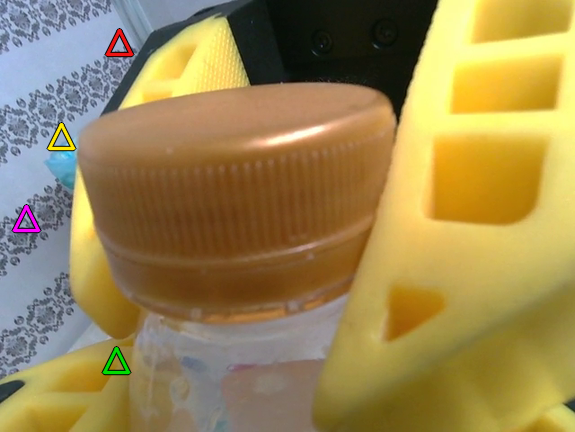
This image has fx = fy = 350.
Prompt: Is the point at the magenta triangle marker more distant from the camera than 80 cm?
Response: no

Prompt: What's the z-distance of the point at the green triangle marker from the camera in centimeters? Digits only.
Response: 6.7

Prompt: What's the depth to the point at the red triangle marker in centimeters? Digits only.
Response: 74.0

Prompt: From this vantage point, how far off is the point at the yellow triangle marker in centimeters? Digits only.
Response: 63.8

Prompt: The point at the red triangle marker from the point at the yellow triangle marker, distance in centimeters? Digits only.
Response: 25.1

